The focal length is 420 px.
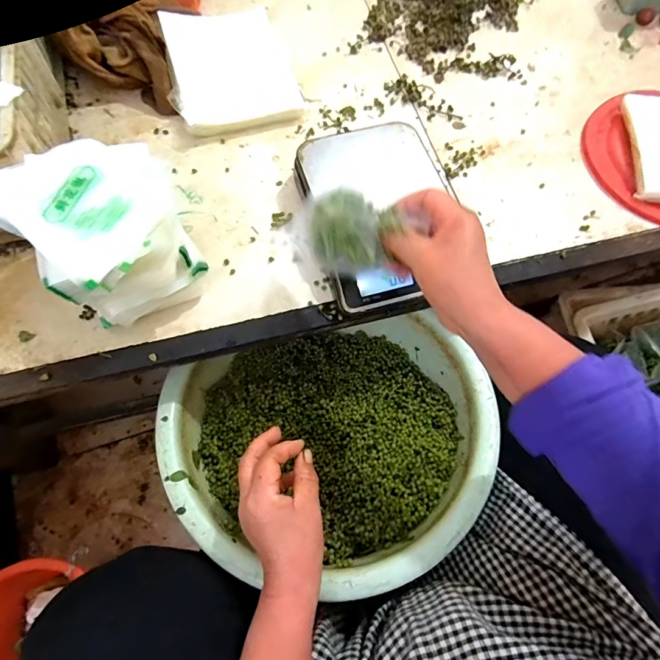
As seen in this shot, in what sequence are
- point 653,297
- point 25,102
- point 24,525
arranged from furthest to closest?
point 24,525
point 653,297
point 25,102

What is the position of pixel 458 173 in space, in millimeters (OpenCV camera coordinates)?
(165, -201, 543)

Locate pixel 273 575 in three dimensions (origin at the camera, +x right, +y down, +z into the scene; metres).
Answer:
(-0.046, 0.199, 0.333)

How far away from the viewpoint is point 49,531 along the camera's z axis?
30.65 inches

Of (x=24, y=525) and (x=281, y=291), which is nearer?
(x=281, y=291)

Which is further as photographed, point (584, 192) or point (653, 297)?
point (653, 297)

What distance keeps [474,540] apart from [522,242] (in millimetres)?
348

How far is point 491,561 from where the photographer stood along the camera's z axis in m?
0.422

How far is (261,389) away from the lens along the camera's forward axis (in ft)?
1.789

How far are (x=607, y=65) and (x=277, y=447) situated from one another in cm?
73.2

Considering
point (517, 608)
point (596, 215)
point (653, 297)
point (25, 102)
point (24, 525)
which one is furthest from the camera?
point (24, 525)

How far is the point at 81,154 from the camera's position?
39.9cm

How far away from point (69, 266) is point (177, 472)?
0.232m

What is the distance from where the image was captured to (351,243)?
13.29 inches

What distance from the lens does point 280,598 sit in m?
0.319

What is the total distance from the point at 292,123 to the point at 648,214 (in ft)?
1.529

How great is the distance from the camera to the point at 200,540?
1.331ft

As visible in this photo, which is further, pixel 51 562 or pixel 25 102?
pixel 51 562

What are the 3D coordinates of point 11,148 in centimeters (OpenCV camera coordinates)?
(-29.4, -16.6, 38.5)

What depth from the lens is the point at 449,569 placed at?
1.466ft

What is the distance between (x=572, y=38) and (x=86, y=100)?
0.732m

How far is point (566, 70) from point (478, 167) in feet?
0.816

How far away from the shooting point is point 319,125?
57.1cm
